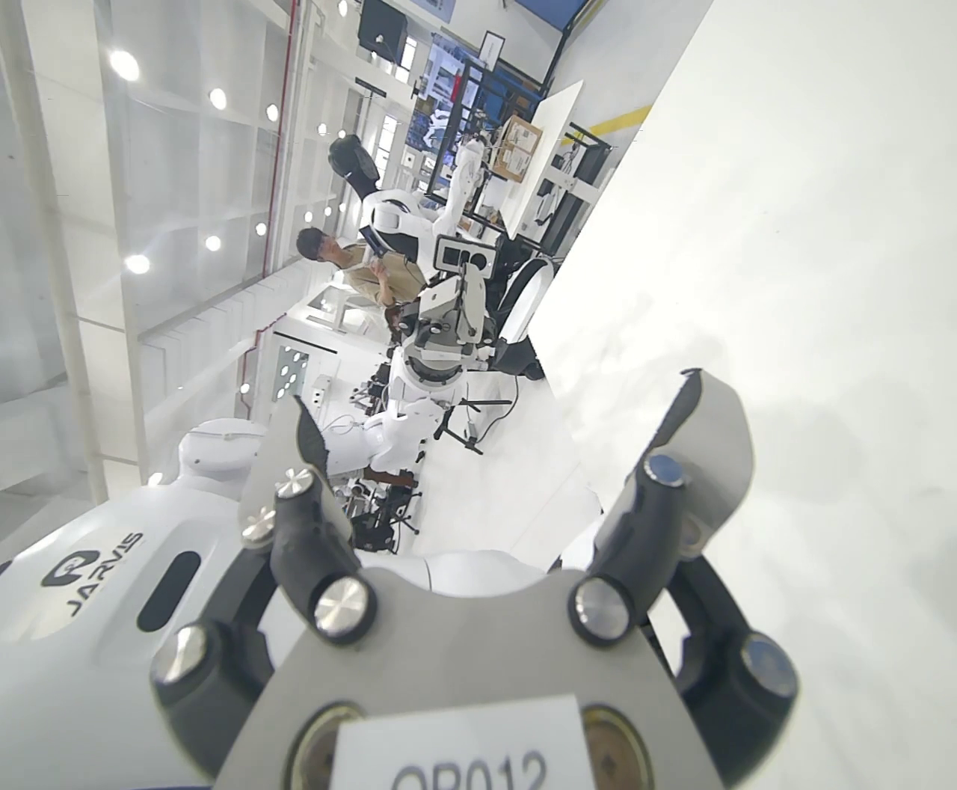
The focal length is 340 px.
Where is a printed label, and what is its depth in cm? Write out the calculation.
Location: (464, 747)
Opposite edges: (336, 742), (585, 742)
Apparent size = 585 − 336 = 249 px
Real size ≈ 3.3 cm
Depth = focal length × real size ÷ apparent size = 340 × 3.3 ÷ 249 = 4.5 cm
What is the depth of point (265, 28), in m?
3.470
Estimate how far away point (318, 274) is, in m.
4.915
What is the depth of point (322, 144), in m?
4.612
